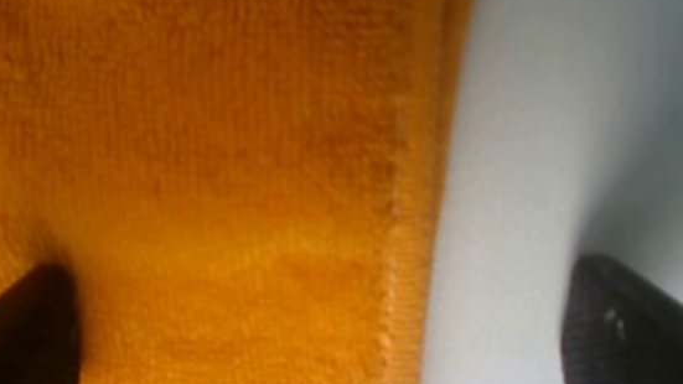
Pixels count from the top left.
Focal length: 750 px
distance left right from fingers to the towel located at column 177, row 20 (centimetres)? 1.9 to the left
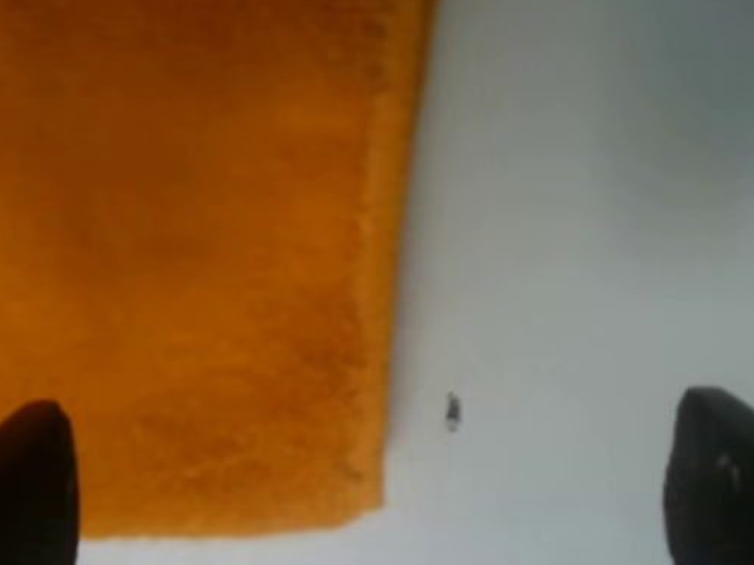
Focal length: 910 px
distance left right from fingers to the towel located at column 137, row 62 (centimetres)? 3.2 to the left
